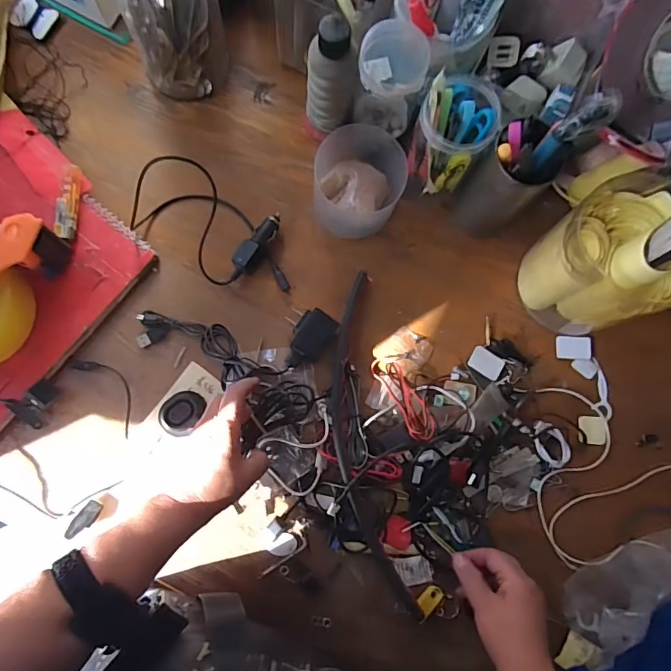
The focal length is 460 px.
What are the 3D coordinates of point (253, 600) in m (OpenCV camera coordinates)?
(-0.085, 0.274, 0.438)

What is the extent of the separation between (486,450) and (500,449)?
0.025 metres

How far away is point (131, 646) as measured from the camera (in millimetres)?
314

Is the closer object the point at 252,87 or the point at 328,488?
the point at 328,488

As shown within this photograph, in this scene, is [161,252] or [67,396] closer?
[67,396]

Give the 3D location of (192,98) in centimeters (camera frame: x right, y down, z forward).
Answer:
(-16.9, -26.8, 57.1)

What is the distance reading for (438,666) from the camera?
1.481 ft

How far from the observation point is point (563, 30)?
0.529 metres

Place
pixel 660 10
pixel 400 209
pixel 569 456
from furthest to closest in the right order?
pixel 400 209, pixel 569 456, pixel 660 10

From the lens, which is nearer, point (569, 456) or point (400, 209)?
point (569, 456)

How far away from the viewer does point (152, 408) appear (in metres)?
0.482

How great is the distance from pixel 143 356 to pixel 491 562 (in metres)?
0.406

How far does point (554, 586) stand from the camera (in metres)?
0.464

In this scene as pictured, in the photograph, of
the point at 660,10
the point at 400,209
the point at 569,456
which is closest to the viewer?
the point at 660,10

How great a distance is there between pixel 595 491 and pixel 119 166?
643 mm

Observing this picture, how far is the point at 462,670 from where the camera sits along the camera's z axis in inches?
17.83

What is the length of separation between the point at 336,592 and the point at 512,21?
2.037 feet

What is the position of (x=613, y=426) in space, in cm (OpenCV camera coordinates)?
(30.7, 10.6, 52.3)

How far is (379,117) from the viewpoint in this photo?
568 mm

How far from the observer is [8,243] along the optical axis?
17.16 inches

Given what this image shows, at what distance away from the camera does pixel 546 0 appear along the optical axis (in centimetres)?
51.6

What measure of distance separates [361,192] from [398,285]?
10.7 cm

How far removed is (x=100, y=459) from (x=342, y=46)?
0.470 meters
